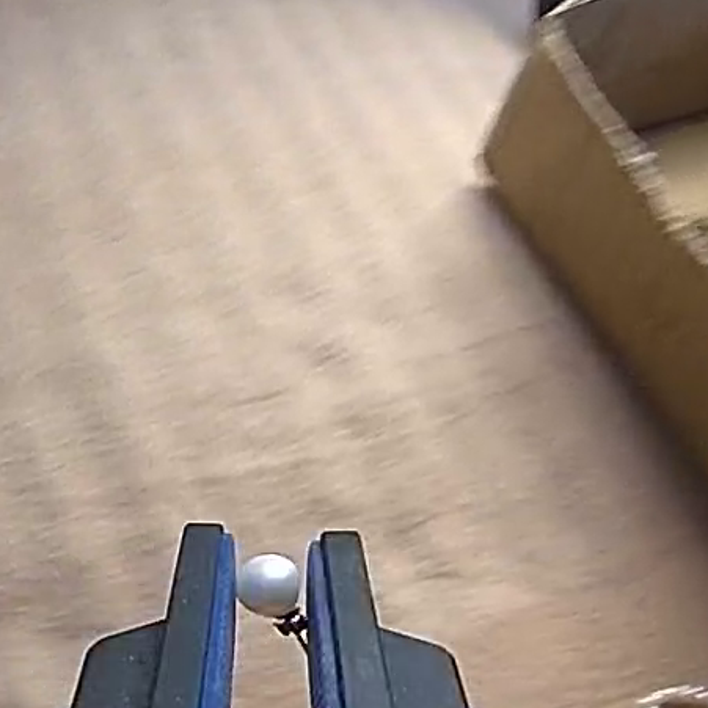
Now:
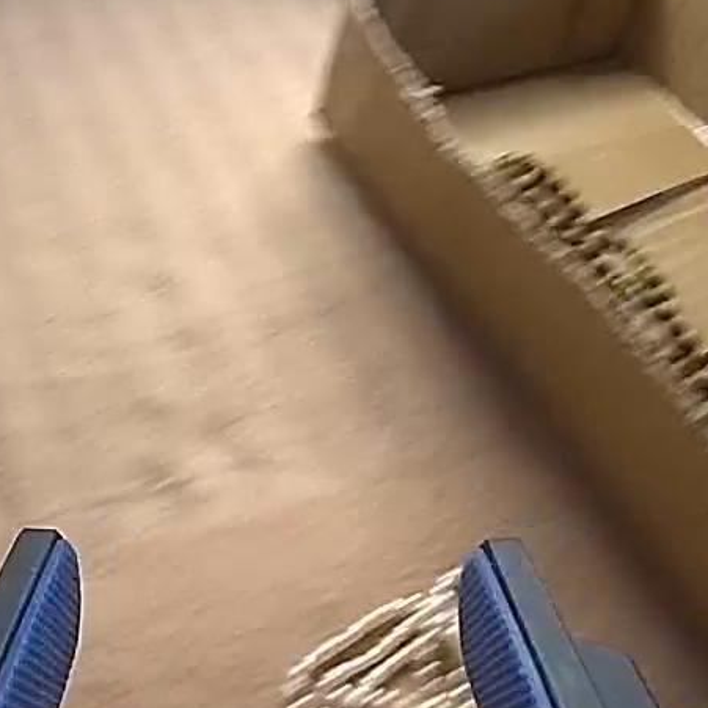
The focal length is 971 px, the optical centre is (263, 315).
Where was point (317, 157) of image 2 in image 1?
[482, 207]
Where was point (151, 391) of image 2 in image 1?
[327, 488]
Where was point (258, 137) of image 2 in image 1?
[415, 180]
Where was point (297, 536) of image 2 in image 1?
[495, 658]
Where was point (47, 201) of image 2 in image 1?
[189, 250]
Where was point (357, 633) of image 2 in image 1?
out of view
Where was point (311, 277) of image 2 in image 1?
[490, 350]
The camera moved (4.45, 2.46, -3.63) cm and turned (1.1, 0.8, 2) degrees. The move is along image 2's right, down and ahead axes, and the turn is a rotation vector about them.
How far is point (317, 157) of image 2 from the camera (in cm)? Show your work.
In image 1: (482, 207)
Lens distortion: small
Without the rotation = (482, 207) rotated by (-1.1, -0.8, -2) degrees = (464, 219)
Parallax in x = 464 - 317 = 147 px
Pixels from centre = 464 - 263 = 201 px
Depth = (focal length * move right - pixels from centre * move ahead) / parallax = (971 * 4.45 - 201 * (-3.63)) / 147 = (4320.95 - (-729.63)) / 147 = 5050.58 / 147 = 34.4 cm
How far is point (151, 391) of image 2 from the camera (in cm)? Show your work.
In image 1: (327, 488)
Lens distortion: small
Without the rotation = (327, 488) rotated by (-1.1, -0.8, -2) degrees = (320, 505)
Parallax in x = 320 - 151 = 169 px
Pixels from centre = 320 - 263 = 57 px
Depth = (focal length * move right - pixels from centre * move ahead) / parallax = (971 * 4.45 - 57 * (-3.63)) / 169 = (4320.95 - (-206.91)) / 169 = 4527.86 / 169 = 26.8 cm
